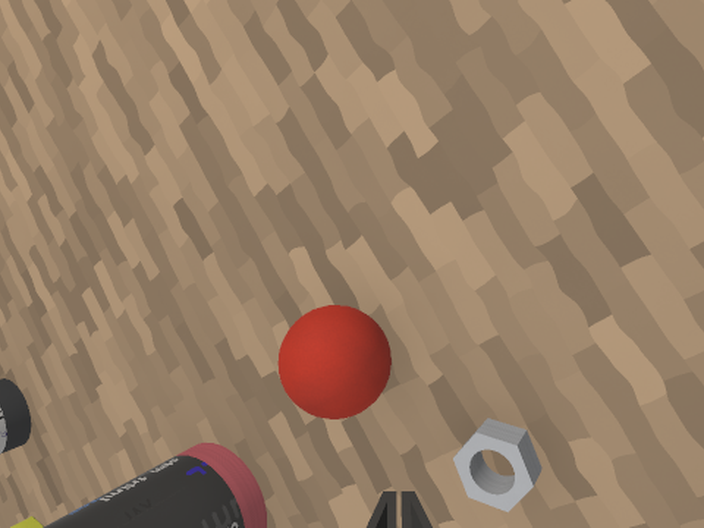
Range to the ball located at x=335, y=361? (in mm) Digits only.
183
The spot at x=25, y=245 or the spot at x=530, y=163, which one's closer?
spot at x=530, y=163
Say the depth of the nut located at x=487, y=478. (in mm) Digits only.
193
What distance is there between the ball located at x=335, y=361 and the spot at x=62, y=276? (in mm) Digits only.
224
